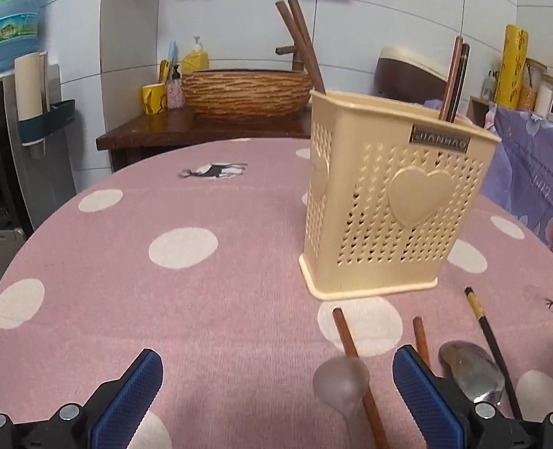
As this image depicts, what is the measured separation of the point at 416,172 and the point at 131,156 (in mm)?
757

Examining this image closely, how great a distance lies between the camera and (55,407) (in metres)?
0.128

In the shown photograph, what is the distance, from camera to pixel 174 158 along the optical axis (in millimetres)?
508

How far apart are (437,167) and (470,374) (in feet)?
0.470

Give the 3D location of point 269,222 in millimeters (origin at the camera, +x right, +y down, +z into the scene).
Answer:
(-8, -2, 334)

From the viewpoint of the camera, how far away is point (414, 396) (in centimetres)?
8.0

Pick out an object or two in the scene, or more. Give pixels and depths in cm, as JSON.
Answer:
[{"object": "metal spoon", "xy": [473, 369], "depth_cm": 15.1}, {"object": "translucent spoon", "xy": [342, 384], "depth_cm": 16.3}, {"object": "brown chopstick", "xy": [368, 406], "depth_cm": 15.3}, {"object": "pink dotted tablecloth", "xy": [190, 309], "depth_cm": 21.8}, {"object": "cream utensil caddy", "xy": [393, 203], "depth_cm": 19.1}, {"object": "woven basin", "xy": [245, 94], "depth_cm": 67.2}]

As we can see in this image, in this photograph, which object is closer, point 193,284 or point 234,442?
point 234,442

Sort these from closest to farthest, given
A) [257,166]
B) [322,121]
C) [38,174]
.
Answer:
[322,121] → [257,166] → [38,174]

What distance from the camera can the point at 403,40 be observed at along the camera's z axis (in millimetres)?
913

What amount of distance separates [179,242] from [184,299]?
0.268 feet

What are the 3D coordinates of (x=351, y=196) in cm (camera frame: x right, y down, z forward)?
(4.8, -1.9, 18.5)

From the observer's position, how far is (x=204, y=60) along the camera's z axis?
956 mm

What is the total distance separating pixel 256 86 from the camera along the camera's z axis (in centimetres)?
66.3

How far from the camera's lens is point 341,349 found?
19.3 cm

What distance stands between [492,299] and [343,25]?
105.7cm

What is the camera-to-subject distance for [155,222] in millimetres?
325

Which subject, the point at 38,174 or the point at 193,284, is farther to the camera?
the point at 38,174
